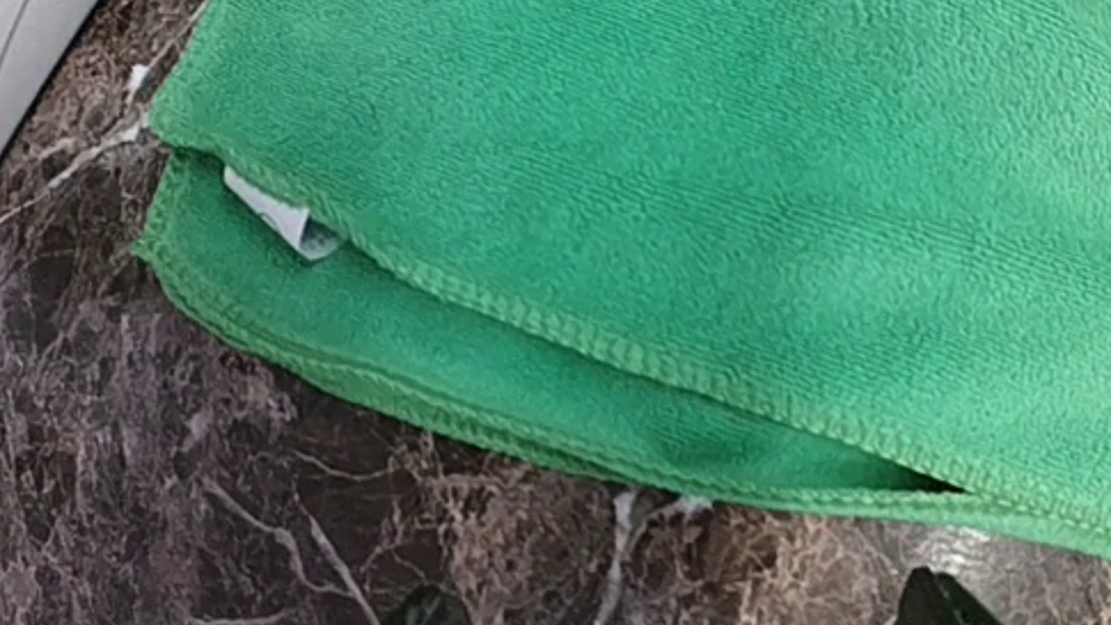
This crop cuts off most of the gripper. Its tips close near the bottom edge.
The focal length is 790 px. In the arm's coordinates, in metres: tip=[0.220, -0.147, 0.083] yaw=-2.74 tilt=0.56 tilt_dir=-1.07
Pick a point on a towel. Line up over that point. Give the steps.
Towel: pixel (775, 159)
Spot straight below the gripper: (706, 499)
Offset right in the picture ≈ 0.016 m
Offset up in the picture ≈ 0.070 m
Picture right, in the arm's axes = (cos(yaw), sin(yaw)) = (cos(-2.74), sin(-2.74)) = (-0.920, -0.391)
Picture up, in the arm's axes = (-sin(yaw), cos(yaw)) = (0.391, -0.920)
Move = offset right · picture right + offset up · picture up = 0.016 · (-0.920, -0.391) + 0.070 · (0.391, -0.920) = (0.013, -0.071) m
New position = tip + move = (0.220, -0.147) + (0.013, -0.071) = (0.233, -0.218) m
Length of the move = √(0.013² + (-0.071)²) = 0.072 m
Lined up before moving (within 0.02 m)? 0.072 ≥ 0.02, so no
